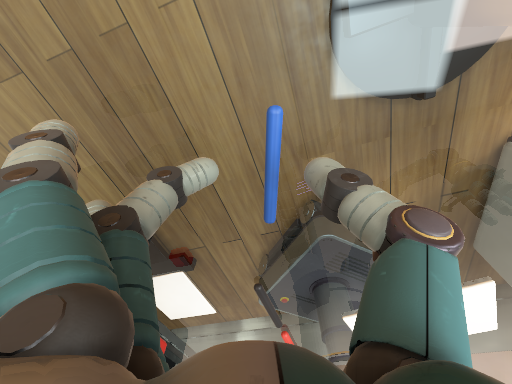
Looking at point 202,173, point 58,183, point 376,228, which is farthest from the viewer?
point 202,173

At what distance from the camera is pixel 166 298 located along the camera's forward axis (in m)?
0.37

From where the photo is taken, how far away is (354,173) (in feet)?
0.55

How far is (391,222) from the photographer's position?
12.3cm

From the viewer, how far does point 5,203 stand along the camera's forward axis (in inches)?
3.13

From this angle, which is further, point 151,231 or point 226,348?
point 151,231

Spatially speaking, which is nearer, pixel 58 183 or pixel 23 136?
pixel 58 183

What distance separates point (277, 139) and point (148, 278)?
143 millimetres

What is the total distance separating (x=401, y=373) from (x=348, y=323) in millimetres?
405

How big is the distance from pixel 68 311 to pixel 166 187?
0.12 metres

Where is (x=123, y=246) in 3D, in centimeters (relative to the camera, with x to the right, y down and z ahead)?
(-6.5, 2.7, 11.2)

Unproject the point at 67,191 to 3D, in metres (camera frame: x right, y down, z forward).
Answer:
(-0.078, 0.000, 0.095)

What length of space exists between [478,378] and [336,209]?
0.12 metres

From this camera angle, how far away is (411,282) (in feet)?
0.30

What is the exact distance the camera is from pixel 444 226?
11.5cm

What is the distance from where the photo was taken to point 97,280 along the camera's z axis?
0.06 m

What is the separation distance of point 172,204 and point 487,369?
6.637 feet

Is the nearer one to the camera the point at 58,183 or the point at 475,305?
the point at 58,183

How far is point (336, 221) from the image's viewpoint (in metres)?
0.17

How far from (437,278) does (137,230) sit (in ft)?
0.49

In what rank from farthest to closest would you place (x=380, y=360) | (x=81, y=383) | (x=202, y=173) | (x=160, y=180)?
(x=202, y=173)
(x=160, y=180)
(x=380, y=360)
(x=81, y=383)

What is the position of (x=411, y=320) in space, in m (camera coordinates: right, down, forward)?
(0.054, 0.045, 0.080)

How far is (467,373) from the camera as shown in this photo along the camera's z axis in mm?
49
